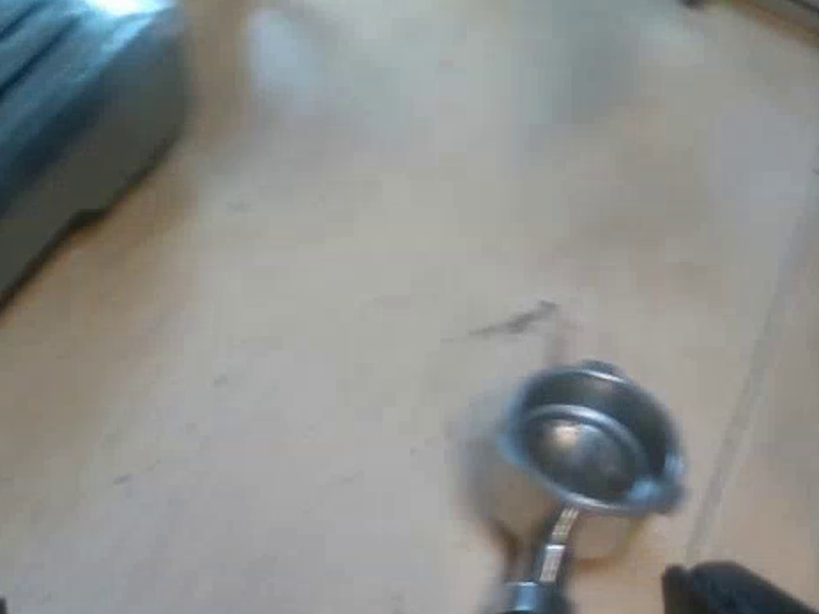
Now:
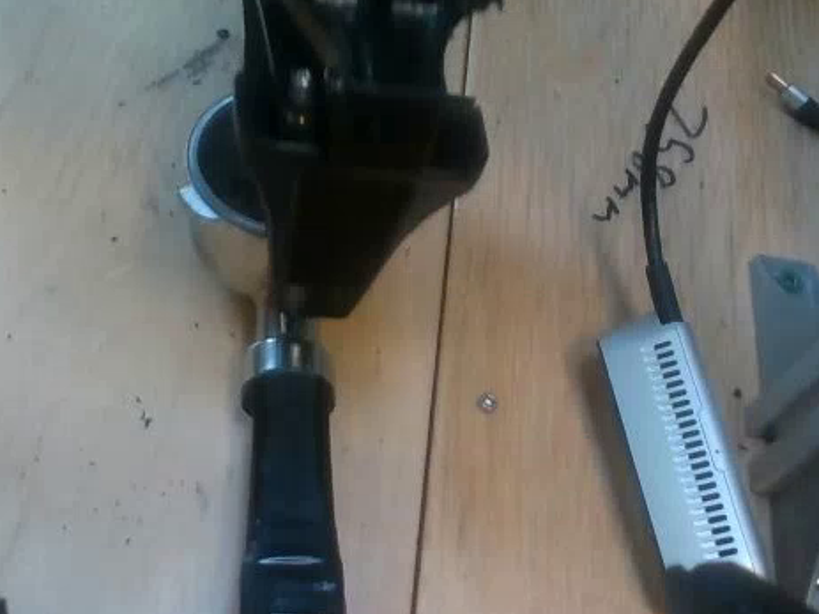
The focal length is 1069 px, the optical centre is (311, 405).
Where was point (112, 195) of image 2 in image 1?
[421, 414]
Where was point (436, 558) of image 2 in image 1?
out of view
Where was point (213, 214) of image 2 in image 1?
[513, 461]
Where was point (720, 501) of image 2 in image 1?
out of view
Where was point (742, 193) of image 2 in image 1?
out of view
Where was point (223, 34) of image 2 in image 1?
[549, 306]
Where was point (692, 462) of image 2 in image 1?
out of view
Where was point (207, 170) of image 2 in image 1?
[520, 426]
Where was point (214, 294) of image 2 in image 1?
[485, 525]
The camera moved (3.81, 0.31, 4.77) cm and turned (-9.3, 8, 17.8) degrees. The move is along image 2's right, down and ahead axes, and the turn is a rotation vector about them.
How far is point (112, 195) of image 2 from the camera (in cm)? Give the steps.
Same point in image 1: (421, 414)
Lens distortion: small
With the camera's turn undone = (421, 414) rotated by (9.3, -8, -17.8) degrees = (244, 231)
Disparity in x = 244 - 112 = 132 px
Pixels from centre = 244 - 311 = -67 px
Depth = (focal length · move right - pixels from centre · move ahead) / disparity = (1069 · 3.81 - (-67) · 4.77) / 132 = (4072.89 - (-319.59)) / 132 = 4392.48 / 132 = 33.3 cm
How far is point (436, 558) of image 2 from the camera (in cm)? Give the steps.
Same point in image 1: out of view, so can't triangulate
Estimated depth ≈ 29.6 cm
